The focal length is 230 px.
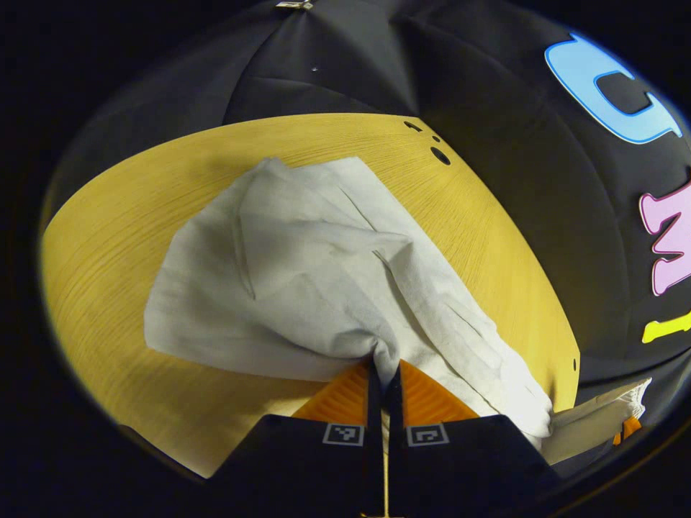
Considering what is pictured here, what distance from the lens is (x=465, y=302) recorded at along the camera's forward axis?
207 mm

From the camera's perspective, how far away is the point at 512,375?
196mm

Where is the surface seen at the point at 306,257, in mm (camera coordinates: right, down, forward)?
(-25, -1, 146)

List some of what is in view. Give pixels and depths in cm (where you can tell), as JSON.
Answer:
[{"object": "wood-grain table", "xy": [104, 237]}, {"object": "white trousers", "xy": [313, 266], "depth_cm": 14.8}]

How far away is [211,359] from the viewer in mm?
100

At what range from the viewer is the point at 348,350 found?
12.9 centimetres

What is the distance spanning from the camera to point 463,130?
0.43 meters

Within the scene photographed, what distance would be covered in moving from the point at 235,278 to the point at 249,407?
0.278ft

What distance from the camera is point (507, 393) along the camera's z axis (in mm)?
173

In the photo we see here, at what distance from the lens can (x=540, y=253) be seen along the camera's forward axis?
17.84 inches

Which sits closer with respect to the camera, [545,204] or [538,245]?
[545,204]

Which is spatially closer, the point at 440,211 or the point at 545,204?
the point at 440,211

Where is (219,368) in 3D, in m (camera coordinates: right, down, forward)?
(-0.073, 0.067, 0.101)

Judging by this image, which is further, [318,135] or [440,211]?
[440,211]

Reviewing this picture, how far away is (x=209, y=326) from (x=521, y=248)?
1.905 ft

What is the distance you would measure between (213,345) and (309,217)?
114 mm

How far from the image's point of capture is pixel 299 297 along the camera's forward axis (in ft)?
0.44
